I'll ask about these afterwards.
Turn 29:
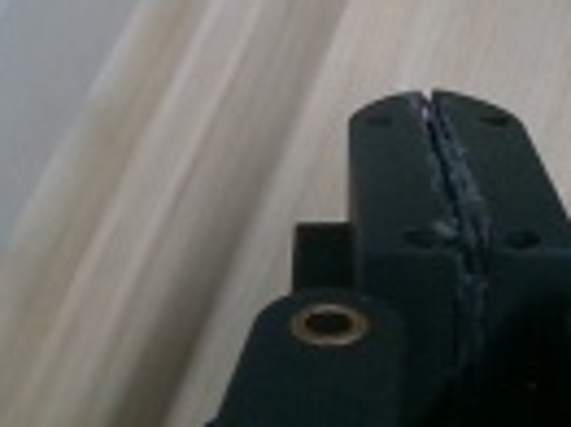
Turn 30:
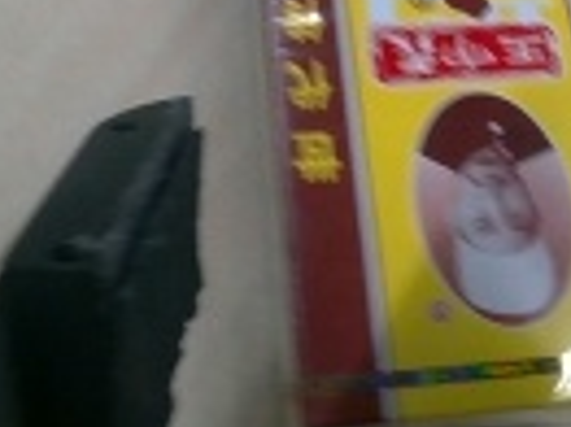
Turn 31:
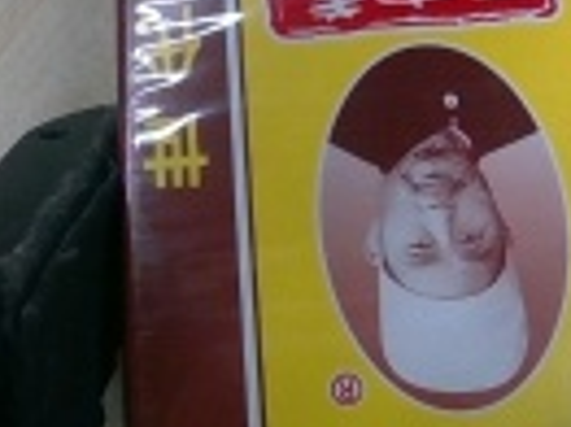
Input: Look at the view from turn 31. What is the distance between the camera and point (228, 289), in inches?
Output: 3.0 inches
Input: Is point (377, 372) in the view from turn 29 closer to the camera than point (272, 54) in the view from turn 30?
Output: Yes
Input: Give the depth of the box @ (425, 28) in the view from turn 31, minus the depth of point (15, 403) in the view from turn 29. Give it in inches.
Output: -1.8 inches
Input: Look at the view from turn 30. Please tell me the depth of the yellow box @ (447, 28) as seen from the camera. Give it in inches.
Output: 5.3 inches
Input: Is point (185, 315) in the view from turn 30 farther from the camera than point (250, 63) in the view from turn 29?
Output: No
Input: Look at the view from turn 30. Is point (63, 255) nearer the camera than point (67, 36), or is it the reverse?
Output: Point (63, 255)
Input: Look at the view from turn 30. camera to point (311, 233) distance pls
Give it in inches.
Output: 4.9 inches
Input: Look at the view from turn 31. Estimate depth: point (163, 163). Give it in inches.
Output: 3.1 inches
